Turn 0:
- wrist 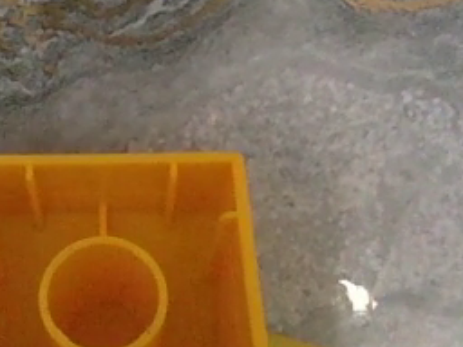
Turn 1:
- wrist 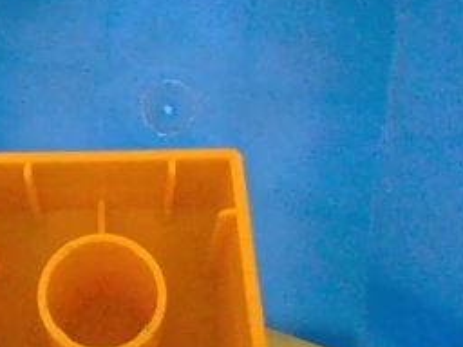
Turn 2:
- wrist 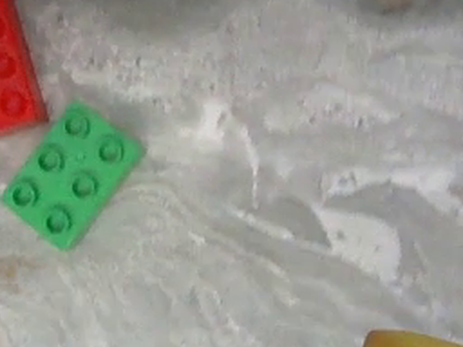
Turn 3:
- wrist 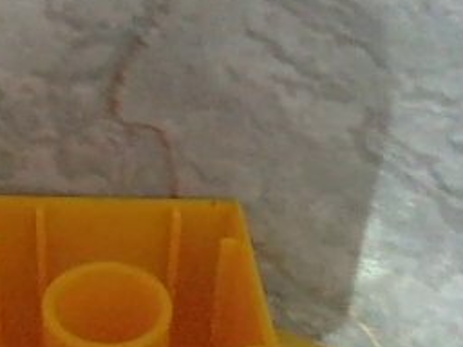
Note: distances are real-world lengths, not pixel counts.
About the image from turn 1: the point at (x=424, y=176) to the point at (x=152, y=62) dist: 3 in
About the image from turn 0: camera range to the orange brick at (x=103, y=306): 3 in
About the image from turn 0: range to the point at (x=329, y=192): 4 in
